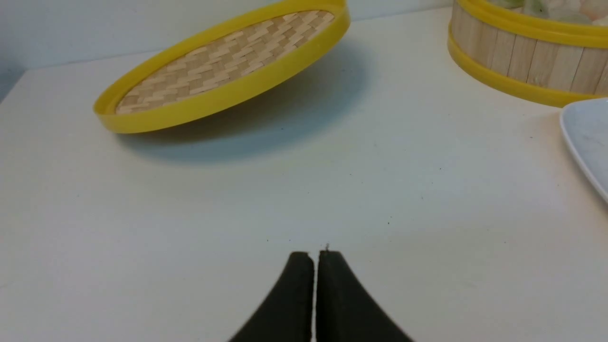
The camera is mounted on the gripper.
Compute the depth of the point at (398, 304) in camera coordinates.
Answer:
Approx. 0.253 meters
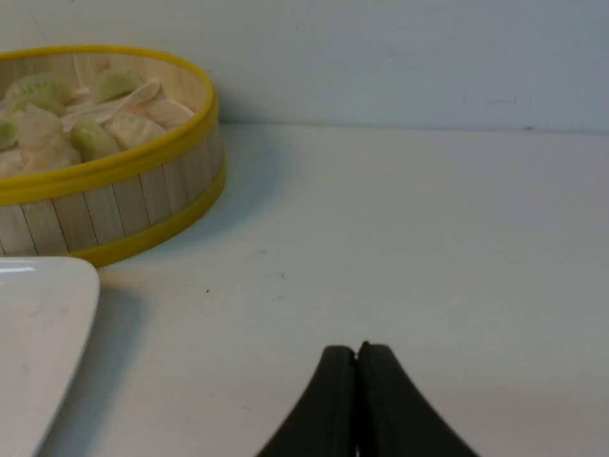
Compute the depth of the point at (98, 242) in camera coordinates.
Answer:
Approx. 0.397 meters
